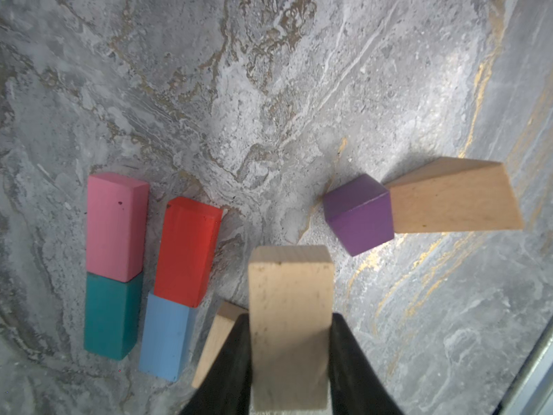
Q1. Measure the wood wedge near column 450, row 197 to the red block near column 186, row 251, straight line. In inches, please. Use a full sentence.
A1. Going straight from the wood wedge near column 450, row 197 to the red block near column 186, row 251 covers 5.6 in.

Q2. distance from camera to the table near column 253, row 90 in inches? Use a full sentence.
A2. The table near column 253, row 90 is at a depth of 5.0 in.

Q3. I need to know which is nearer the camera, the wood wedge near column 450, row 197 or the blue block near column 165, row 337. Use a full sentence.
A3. Of the wood wedge near column 450, row 197 and the blue block near column 165, row 337, nearest the camera position is the wood wedge.

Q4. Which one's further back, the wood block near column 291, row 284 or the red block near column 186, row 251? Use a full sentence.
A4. As for the wood block near column 291, row 284 and the red block near column 186, row 251, the farther away is the red block.

